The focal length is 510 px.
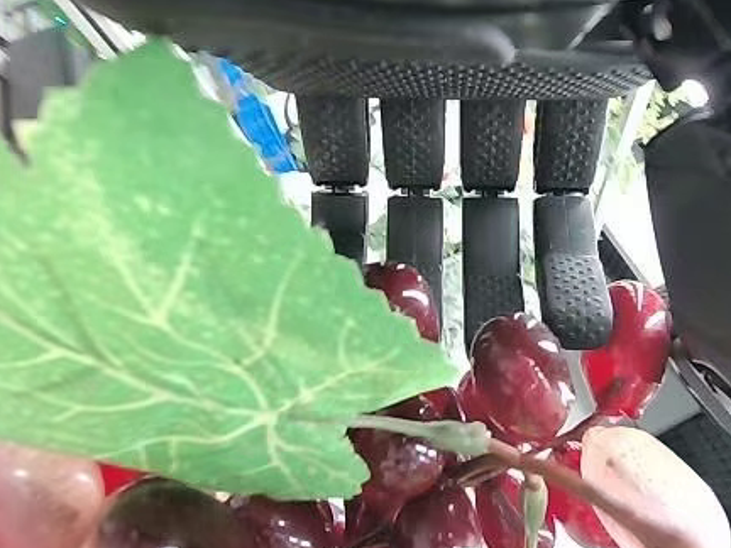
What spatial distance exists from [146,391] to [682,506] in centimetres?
8.3

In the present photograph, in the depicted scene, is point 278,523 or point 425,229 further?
point 425,229

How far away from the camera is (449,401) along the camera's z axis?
0.302 feet

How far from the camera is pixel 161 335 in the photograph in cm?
7.1

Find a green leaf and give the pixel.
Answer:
[129,286]

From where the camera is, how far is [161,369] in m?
0.074

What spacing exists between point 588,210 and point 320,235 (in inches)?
3.26

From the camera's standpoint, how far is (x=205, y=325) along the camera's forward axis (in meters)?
0.071

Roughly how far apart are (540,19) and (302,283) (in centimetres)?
4.4

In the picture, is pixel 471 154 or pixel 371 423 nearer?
pixel 371 423

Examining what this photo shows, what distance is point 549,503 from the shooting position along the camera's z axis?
0.340 feet

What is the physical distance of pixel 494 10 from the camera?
52 mm

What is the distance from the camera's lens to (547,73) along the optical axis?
73mm

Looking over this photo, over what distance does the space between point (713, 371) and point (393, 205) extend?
0.087 metres

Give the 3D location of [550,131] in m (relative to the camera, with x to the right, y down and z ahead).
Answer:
(0.045, -0.035, 0.119)

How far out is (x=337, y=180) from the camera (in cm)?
13.8

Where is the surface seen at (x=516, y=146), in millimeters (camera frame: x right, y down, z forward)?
(39, -33, 126)

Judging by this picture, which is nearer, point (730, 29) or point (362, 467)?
point (730, 29)
